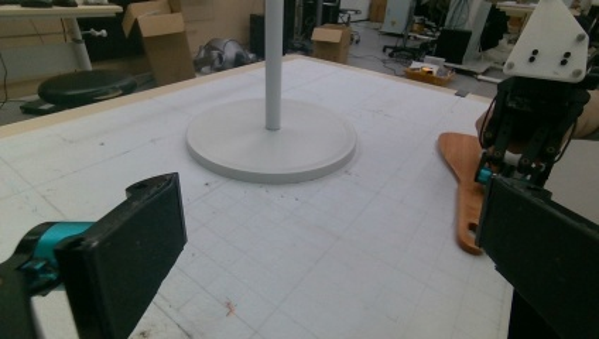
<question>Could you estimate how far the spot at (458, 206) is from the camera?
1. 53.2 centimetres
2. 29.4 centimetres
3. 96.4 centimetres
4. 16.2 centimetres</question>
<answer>2</answer>
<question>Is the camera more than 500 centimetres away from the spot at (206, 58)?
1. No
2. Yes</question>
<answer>1</answer>
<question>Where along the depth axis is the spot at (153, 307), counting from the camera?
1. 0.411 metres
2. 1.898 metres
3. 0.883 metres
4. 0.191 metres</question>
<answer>4</answer>
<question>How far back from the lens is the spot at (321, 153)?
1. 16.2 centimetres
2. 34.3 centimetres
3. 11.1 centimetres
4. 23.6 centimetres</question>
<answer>2</answer>
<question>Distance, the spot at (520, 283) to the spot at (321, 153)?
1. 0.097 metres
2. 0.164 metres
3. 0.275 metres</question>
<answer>3</answer>
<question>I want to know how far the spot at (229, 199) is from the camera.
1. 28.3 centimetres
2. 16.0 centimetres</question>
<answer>1</answer>
